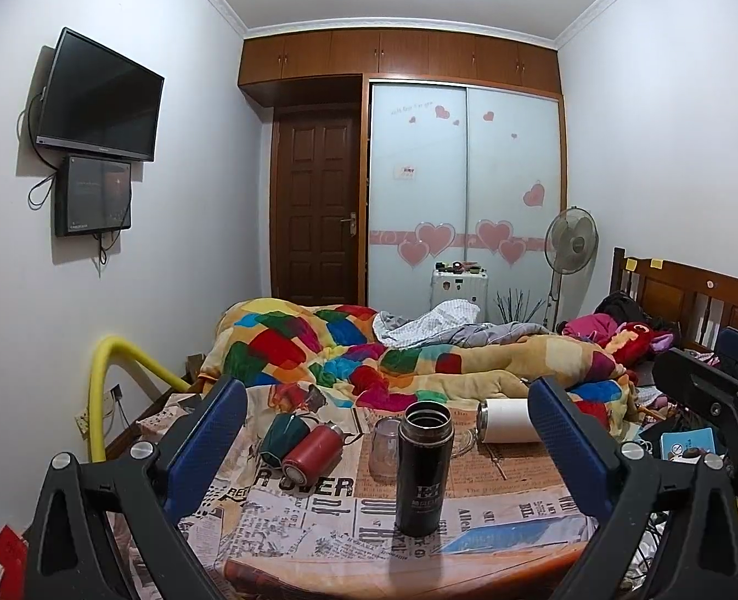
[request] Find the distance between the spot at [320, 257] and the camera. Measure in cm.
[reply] Maybe 310.1 centimetres.
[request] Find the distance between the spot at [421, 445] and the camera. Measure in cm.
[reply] Maybe 33.4 centimetres.
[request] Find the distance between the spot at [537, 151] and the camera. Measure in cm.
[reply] Maybe 215.6 centimetres.
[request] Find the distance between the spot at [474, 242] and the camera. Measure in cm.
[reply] Maybe 236.5 centimetres.
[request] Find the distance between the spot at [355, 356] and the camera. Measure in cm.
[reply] Maybe 114.0 centimetres.
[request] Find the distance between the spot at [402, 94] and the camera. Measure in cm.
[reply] Maybe 215.1 centimetres.
